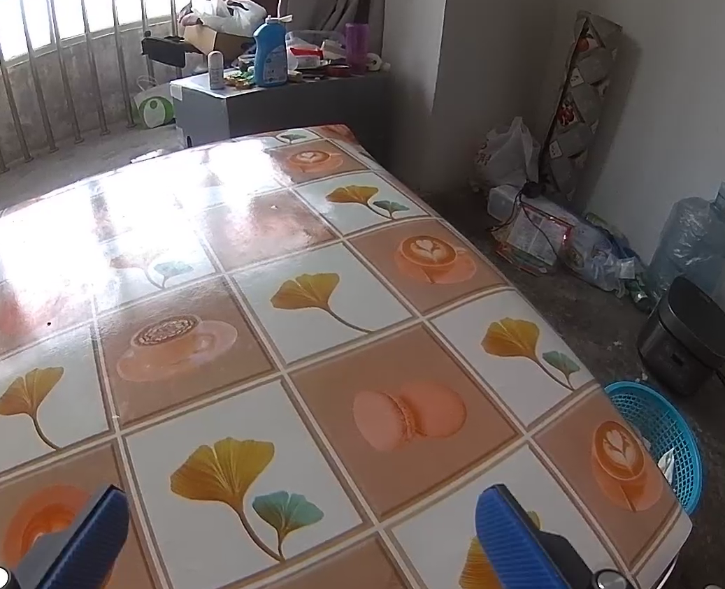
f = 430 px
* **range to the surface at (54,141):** 174.9 cm
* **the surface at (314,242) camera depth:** 33.3 cm
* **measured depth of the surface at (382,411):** 22.4 cm
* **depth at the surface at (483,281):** 32.0 cm
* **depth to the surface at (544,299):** 113.2 cm
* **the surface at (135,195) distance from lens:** 38.5 cm
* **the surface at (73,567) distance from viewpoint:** 5.8 cm
